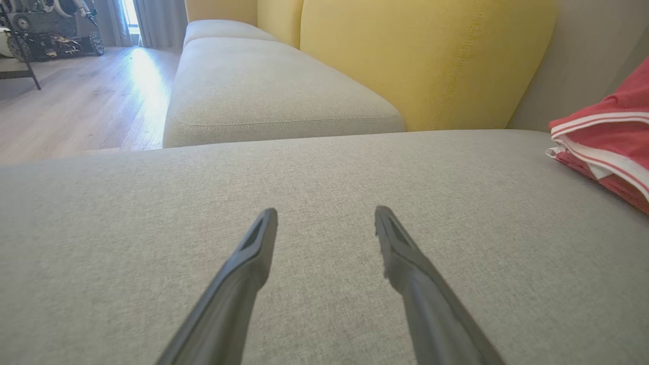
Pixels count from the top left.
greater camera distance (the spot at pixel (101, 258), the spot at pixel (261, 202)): The spot at pixel (261, 202).
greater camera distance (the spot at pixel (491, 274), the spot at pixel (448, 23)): The spot at pixel (448, 23).
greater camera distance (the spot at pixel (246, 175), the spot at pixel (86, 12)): The spot at pixel (86, 12).
